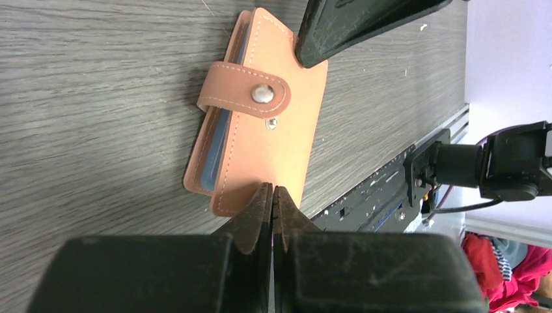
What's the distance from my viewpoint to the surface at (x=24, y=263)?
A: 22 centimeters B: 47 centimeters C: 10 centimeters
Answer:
C
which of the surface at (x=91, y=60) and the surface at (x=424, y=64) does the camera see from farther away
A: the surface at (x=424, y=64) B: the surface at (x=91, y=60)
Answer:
A
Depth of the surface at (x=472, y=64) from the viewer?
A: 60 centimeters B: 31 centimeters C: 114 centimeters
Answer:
A
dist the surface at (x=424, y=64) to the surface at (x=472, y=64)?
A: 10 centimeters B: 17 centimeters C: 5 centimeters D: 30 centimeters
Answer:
D
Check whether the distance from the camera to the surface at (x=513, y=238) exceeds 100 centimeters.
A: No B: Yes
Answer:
A
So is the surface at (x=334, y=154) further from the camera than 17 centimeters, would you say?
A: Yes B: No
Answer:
A
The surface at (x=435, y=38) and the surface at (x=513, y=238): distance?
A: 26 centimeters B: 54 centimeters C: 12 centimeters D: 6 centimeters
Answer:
B
